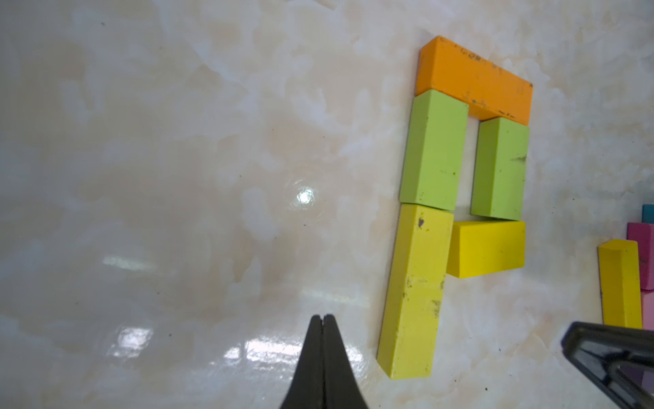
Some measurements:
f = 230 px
Q1. Is the point at <119, 305> in excess of 2 inches from the lens? Write 1 for yes and 0 for no.
A1. 1

Q2. Is the point at <418, 343> in excess of 2 inches from the lens? Write 1 for yes and 0 for no.
A2. 1

Q3. Is the point at <68, 40> in excess of 2 inches from the lens? Write 1 for yes and 0 for no.
A3. 1

Q4. Is the point at <254, 246> in excess of 2 inches from the lens? Write 1 for yes and 0 for no.
A4. 1

Q5. Is the point at <452, 281> in excess of 2.5 inches from the lens? Write 1 for yes and 0 for no.
A5. 1

Q6. Is the point at <376, 355> in excess of 3 inches from the lens? Write 1 for yes and 0 for no.
A6. 1

Q7. How far does the camera sit from the point at <481, 114> in inches?
A7. 5.8

